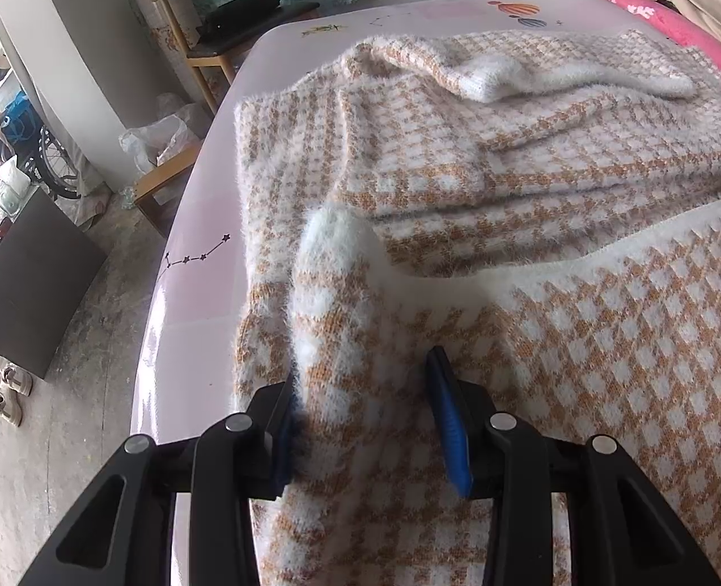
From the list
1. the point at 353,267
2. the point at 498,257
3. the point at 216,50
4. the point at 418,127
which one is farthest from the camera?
the point at 216,50

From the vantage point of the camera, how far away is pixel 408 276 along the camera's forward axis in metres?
0.122

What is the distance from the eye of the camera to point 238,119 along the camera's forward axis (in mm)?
221

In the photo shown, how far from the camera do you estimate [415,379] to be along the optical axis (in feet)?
0.361

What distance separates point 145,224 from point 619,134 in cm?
131.0

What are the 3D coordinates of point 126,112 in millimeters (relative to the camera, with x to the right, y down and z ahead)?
(-945, -699, 1015)

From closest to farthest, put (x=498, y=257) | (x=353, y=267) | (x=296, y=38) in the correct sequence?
(x=353, y=267) → (x=498, y=257) → (x=296, y=38)

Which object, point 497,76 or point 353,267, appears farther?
point 497,76

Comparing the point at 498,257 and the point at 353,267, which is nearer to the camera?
the point at 353,267

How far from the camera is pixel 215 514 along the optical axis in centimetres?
5.2

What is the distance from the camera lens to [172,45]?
40.72 inches

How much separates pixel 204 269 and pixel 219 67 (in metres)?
1.331

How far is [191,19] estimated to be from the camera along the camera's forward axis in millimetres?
1022

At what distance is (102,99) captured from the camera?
2.956 feet

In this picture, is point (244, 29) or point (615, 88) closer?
point (615, 88)

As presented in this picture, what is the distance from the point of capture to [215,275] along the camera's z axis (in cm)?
18.4

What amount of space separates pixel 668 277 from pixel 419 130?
0.451 feet

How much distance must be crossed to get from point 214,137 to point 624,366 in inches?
13.38

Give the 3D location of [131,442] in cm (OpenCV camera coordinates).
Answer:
(-5.7, 3.8, 6.7)

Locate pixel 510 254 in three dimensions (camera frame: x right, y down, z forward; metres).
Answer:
(0.062, -0.015, 0.135)

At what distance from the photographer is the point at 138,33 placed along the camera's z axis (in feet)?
3.222

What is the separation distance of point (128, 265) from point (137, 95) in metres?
0.745

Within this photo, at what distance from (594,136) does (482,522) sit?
17.7 centimetres
